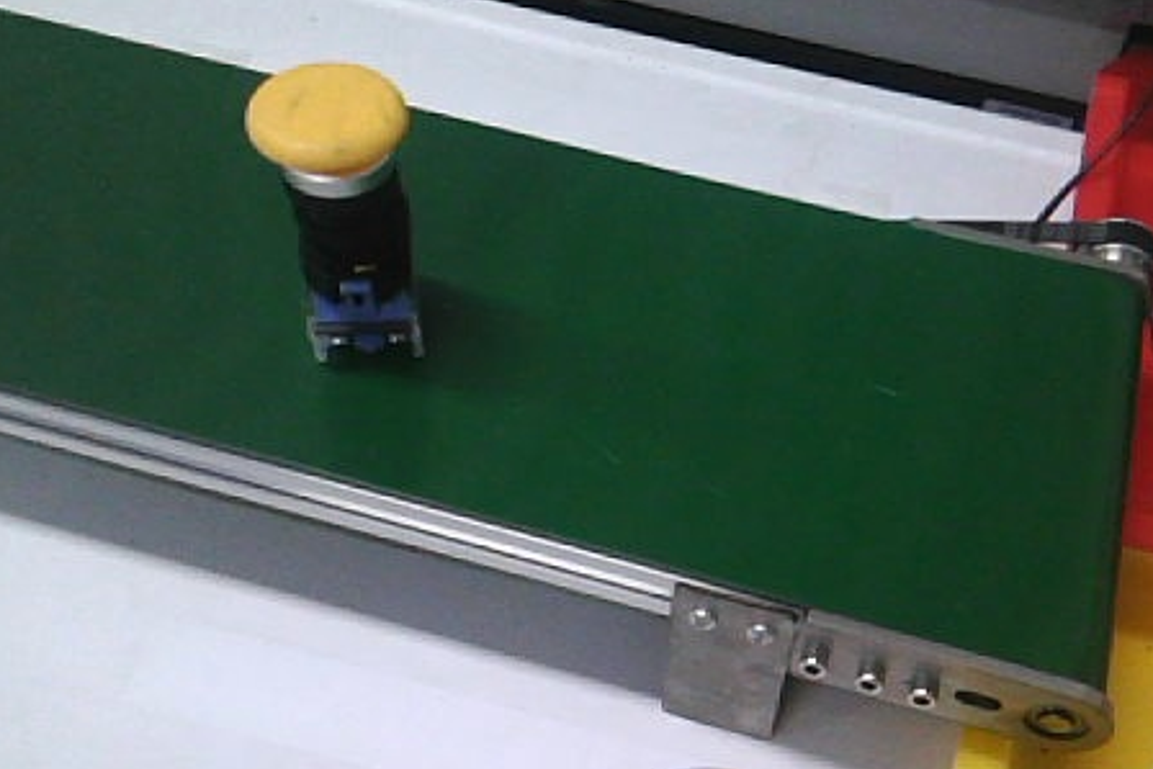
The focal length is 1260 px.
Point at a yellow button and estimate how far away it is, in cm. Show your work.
Pixel: (335, 119)
Opposite edges: (248, 120), (407, 120)
Apparent size = 407 - 248 = 159 px
True size ~ 3.7 cm
Distance = focal length * true size / apparent size = 1260 * 3.7 / 159 = 29.3 cm
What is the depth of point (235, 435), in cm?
34.2
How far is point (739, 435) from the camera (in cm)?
35.1
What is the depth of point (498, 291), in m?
0.377
